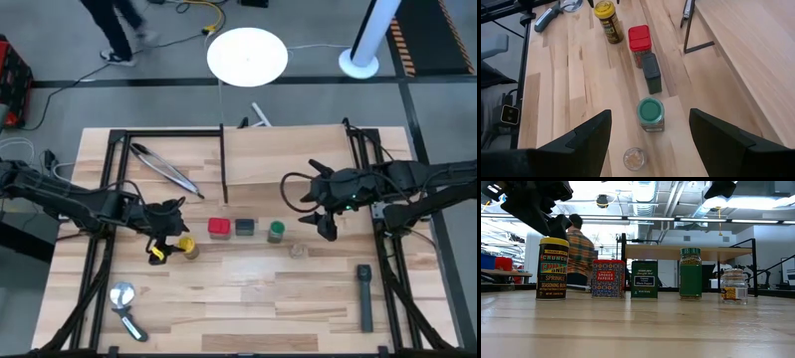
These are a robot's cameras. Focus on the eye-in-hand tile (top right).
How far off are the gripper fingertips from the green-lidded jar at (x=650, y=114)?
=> about 14.9 cm
